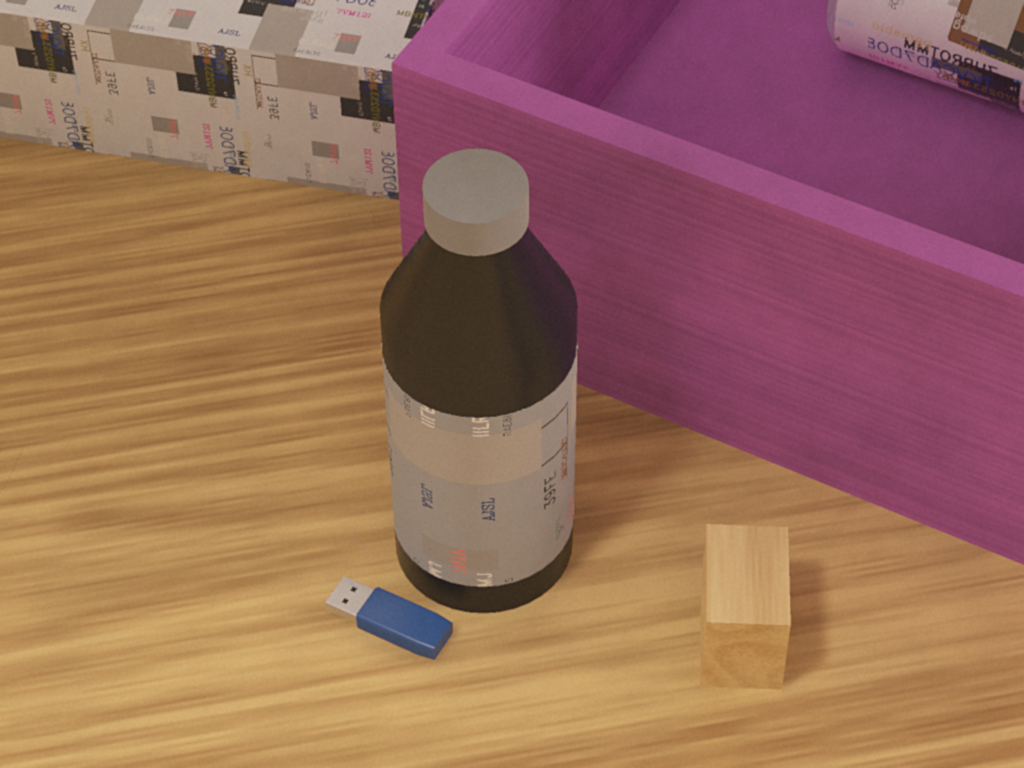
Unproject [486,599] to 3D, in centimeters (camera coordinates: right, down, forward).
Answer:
(-0.8, 6.9, 80.1)

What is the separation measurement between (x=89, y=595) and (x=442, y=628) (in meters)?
0.118

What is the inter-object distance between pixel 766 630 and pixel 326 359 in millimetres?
203

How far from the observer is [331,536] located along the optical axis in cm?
82.8

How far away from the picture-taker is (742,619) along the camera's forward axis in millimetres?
762

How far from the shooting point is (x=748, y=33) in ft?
3.239

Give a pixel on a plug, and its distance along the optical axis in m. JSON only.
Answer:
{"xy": [391, 617], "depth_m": 0.797}

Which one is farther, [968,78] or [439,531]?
[968,78]

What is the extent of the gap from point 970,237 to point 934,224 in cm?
1.4

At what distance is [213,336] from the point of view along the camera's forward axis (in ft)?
2.910

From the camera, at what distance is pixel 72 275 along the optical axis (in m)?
0.907

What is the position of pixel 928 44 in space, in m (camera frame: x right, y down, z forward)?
(0.156, -0.127, 0.930)

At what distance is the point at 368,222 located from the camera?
3.031 feet

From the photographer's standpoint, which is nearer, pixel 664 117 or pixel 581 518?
pixel 581 518

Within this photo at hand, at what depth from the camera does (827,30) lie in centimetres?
98.8

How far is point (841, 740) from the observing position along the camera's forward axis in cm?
77.4

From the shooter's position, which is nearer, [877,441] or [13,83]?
[877,441]

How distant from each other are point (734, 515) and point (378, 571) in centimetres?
12.1
